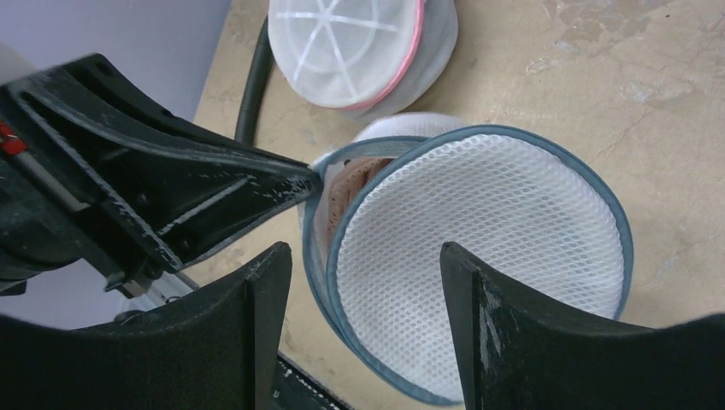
- Say whether the laundry bag at (436, 179) is less than 5 inches from the pincer tips.
- yes
